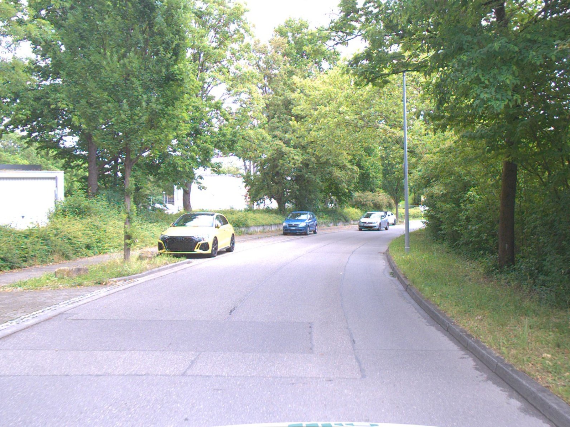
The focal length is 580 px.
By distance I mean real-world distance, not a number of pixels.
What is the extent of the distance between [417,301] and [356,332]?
9.55ft

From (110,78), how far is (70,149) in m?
22.1

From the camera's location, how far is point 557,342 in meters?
5.99

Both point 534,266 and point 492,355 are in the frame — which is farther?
point 534,266

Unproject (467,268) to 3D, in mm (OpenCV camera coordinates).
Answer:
(4662, 1337, 14581)

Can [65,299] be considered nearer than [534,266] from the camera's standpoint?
Yes

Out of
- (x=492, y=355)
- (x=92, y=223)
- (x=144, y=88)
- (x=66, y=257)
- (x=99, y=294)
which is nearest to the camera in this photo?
(x=492, y=355)

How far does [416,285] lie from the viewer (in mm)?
11376

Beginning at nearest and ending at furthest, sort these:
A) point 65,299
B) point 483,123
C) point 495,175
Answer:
point 65,299 < point 483,123 < point 495,175

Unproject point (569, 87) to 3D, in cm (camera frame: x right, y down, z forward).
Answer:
(508, -214, 1009)

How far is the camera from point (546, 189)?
10342mm

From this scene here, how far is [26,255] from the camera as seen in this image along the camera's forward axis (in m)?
15.4

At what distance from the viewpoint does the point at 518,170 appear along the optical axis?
12601mm

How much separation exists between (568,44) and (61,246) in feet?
48.6

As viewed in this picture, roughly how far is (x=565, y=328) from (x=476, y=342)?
47.2 inches

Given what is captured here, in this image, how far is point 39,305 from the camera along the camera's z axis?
938 cm

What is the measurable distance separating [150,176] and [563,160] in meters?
23.2

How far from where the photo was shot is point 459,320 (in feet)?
25.2

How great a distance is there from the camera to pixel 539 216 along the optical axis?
35.4 feet

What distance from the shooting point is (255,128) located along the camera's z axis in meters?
42.6

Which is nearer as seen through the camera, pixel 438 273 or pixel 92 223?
pixel 438 273

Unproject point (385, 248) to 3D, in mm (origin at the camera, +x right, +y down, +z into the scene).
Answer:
(4391, 1468, 24861)

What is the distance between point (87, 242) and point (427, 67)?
45.7 ft
